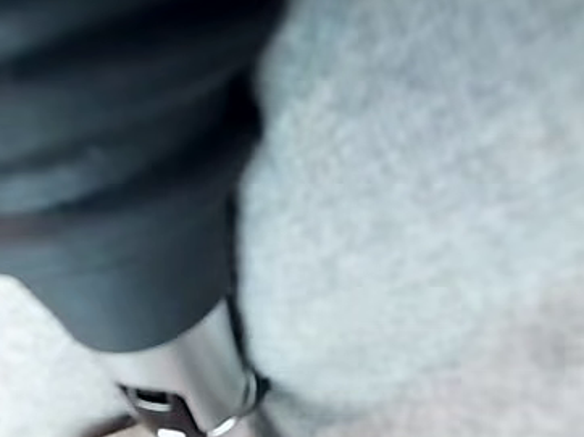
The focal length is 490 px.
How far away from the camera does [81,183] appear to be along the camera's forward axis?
0.194 ft

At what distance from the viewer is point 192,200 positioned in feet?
0.209

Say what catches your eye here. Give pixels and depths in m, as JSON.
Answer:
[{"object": "cushion", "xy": [515, 197], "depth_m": 0.061}]

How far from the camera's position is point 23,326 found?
0.090 meters

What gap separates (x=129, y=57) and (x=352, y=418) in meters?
0.061

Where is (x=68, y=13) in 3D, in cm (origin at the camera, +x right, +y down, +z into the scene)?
(-2.3, -2.1, 5.1)

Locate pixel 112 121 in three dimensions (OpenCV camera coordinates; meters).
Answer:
(-0.021, -0.011, 0.055)

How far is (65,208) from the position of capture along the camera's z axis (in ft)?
0.199

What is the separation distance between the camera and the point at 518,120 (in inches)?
2.33

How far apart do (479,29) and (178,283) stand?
0.049 meters

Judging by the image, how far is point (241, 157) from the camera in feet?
0.220

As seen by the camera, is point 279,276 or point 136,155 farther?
point 279,276

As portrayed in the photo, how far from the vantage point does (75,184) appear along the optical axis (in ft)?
0.194

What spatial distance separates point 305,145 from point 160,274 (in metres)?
0.027

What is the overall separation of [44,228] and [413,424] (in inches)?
2.35

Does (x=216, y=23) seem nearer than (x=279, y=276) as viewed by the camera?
Yes

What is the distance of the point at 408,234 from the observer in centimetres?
7.2
